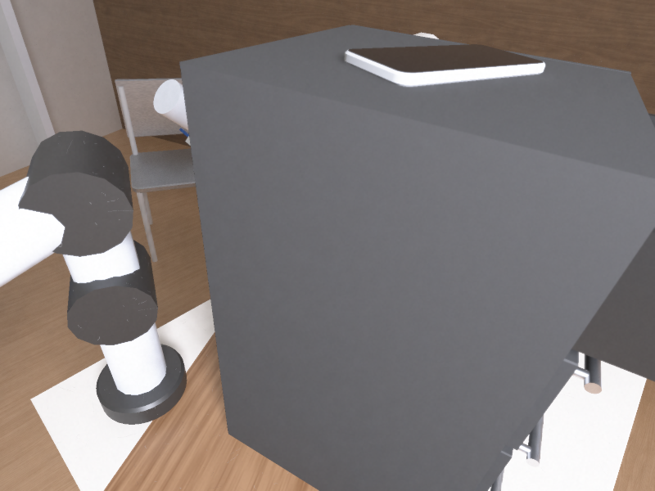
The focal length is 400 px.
What is the depth value of the phone at (441, 64)?
1) 57.3 cm
2) 28.1 cm
3) 19.7 cm
4) 40.1 cm
Answer:
2) 28.1 cm
What is the depth value of the spot at (136, 349)?
1) 7.0 cm
2) 48.1 cm
3) 13.3 cm
4) 25.3 cm
Answer:
2) 48.1 cm
What is the depth value of the spot at (137, 231)?
1) 143.0 cm
2) 239.8 cm
Answer:
2) 239.8 cm
What is the depth value of the spot at (155, 99)?
1) 48.9 cm
2) 100.1 cm
Answer:
2) 100.1 cm
What is the depth value of the spot at (7, 216)?
1) 63.6 cm
2) 32.1 cm
Answer:
2) 32.1 cm
What is the depth value of the spot at (589, 342)?
1) 23.2 cm
2) 11.8 cm
3) 3.0 cm
4) 6.0 cm
Answer:
1) 23.2 cm
Depth reading at the spot at (414, 111)?
1) 21.7 cm
2) 10.6 cm
3) 44.4 cm
Answer:
1) 21.7 cm
How far off is the phone at (441, 64) from the spot at (155, 99)?
1) 91.5 cm
2) 131.0 cm
Answer:
1) 91.5 cm
